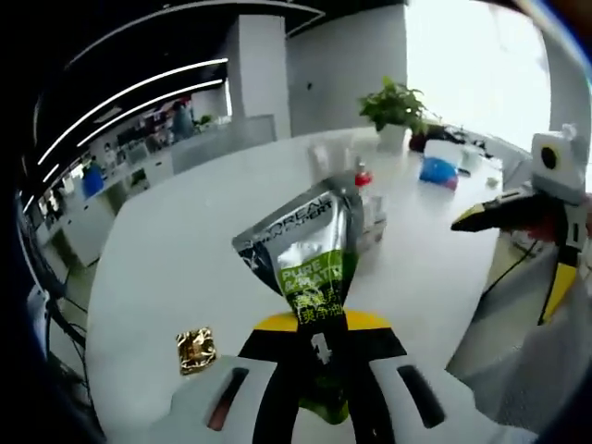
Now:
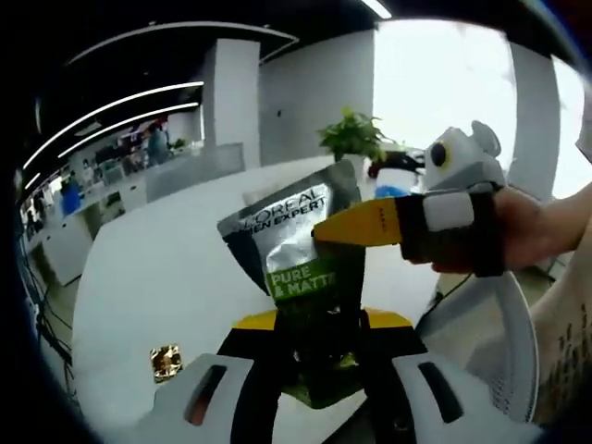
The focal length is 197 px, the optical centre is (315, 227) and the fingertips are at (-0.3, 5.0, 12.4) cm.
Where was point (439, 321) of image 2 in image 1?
[497, 303]
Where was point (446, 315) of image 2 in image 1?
[505, 296]
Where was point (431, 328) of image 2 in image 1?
[487, 311]
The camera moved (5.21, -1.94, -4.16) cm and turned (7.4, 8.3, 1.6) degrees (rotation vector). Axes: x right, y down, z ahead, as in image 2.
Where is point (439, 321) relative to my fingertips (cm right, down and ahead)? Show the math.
Match in image 1: (497, 303)
Lens distortion: too large to triangulate
Depth ≈ 24.5 cm
Right of the camera ≈ 20.3 cm
Down from the camera ≈ 15.3 cm
Offset = (right, down, depth) - fingertips = (20.3, 15.3, 24.5) - (-0.3, 5.0, 12.4) = (20.6, 10.3, 12.1) cm
Would closing now pinch that exact spot? no
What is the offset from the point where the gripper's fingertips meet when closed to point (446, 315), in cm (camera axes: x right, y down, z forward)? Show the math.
Match in image 1: (505, 296)
Lens distortion: too large to triangulate
Depth ≈ 24.2 cm
Right of the camera ≈ 21.3 cm
Down from the camera ≈ 14.3 cm
Offset = (right, down, depth) - fingertips = (21.3, 14.3, 24.2) - (-0.3, 5.0, 12.4) = (21.6, 9.3, 11.8) cm
Would closing now pinch that exact spot? no
